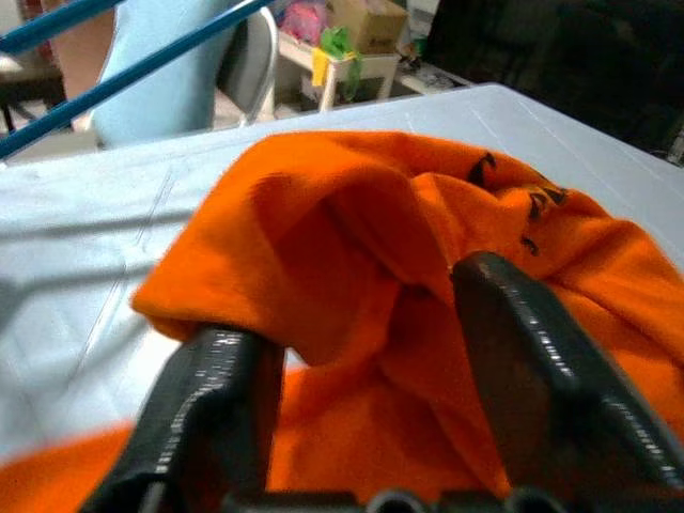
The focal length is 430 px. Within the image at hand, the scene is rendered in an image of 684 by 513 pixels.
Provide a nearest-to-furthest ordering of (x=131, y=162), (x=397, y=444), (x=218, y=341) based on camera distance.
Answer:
(x=218, y=341) → (x=397, y=444) → (x=131, y=162)

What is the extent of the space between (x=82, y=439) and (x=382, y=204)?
0.132 m

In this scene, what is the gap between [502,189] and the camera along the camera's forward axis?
145 mm

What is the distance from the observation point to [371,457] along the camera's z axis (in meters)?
0.125

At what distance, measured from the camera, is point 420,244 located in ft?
0.336

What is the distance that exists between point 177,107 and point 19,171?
58.2 cm

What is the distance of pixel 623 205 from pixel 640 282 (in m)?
0.369

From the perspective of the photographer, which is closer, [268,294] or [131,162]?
[268,294]

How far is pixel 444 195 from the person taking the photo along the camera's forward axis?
123 millimetres

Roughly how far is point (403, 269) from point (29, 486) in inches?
5.30

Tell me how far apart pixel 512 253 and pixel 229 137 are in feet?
0.910

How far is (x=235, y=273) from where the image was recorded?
2.72 inches

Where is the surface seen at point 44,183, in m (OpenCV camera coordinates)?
(-0.172, -0.040, 0.253)

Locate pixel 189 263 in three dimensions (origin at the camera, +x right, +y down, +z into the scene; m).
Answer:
(-0.025, 0.002, 0.072)

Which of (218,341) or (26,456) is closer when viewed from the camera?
(218,341)

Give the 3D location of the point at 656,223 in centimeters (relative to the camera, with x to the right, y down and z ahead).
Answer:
(30.8, -2.7, 42.2)

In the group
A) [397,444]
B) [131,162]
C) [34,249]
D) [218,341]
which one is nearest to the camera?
[218,341]

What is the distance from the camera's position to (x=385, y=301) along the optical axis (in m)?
0.110

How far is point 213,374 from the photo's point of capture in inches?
2.37

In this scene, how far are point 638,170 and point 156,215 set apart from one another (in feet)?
1.823

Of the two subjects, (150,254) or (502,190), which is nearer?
(502,190)

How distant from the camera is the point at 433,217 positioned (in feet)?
0.377

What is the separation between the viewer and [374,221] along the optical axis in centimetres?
9.9
